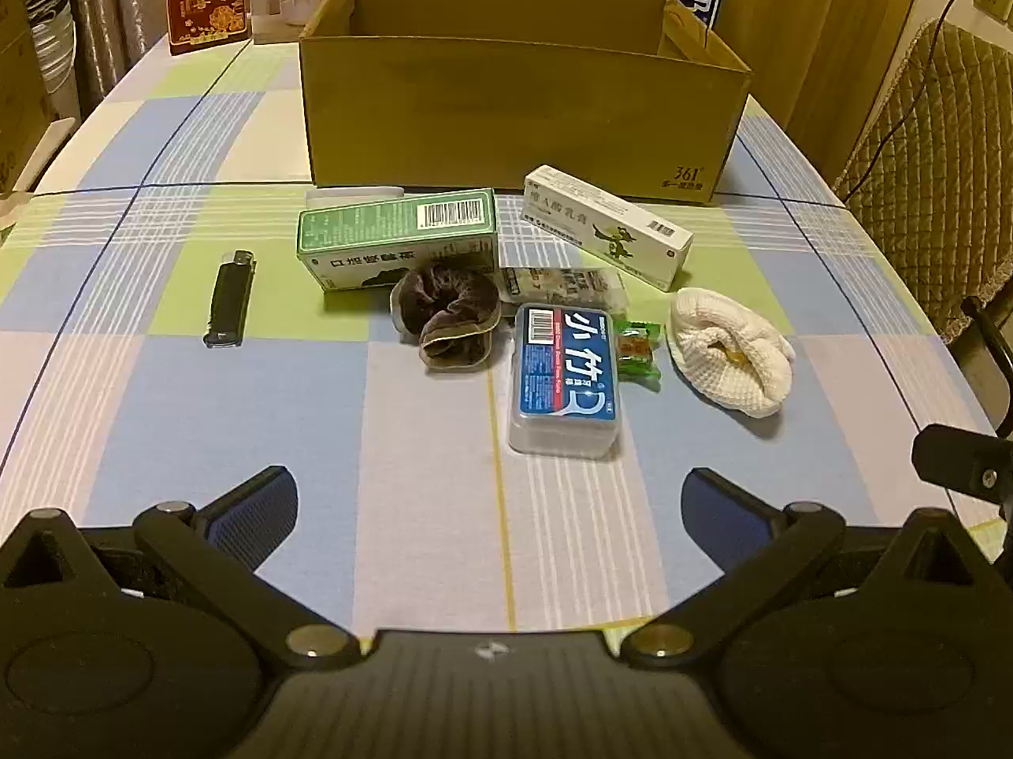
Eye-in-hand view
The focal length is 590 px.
(1) Is the green box seen at x=363, y=243 found to the left or right of the white knitted cloth seen at x=726, y=350 in this wrist-cam image?
Solution: left
(2) In image coordinates, must the white knitted cloth seen at x=726, y=350 move up or down to reach the white toothpaste box seen at x=586, y=215?
Solution: up
(3) The green box seen at x=363, y=243 is where the white toothpaste box seen at x=586, y=215 has to end up. Which way does it move, left or right?
Solution: left
(4) Given a maximum jaw aperture of 0.084 m, is the white toothpaste box seen at x=586, y=215 too wide to be grasped between the jaws?
Solution: no
